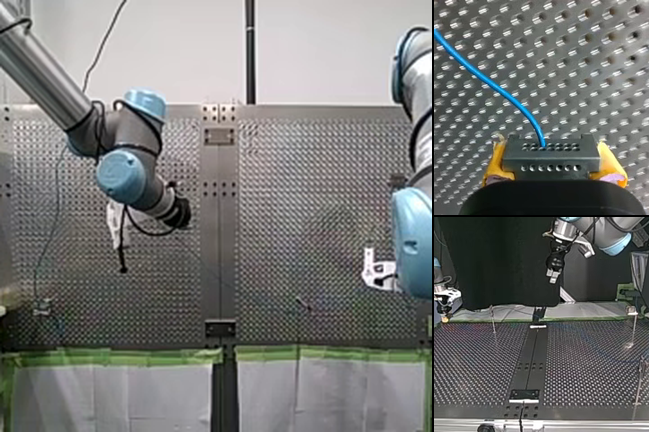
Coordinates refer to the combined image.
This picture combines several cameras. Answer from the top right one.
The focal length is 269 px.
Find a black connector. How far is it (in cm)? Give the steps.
Position in the image: (550, 160)
Endpoints: (502, 157), (599, 157)
Size in the image = 599 - 502 = 97 px
Physical size ≈ 4.0 cm
Distance from the camera = focal length · physical size / size in the image = 269 · 4.0 / 97 = 11.1 cm
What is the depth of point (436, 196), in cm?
37.6
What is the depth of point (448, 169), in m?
0.346
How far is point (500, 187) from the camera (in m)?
0.081
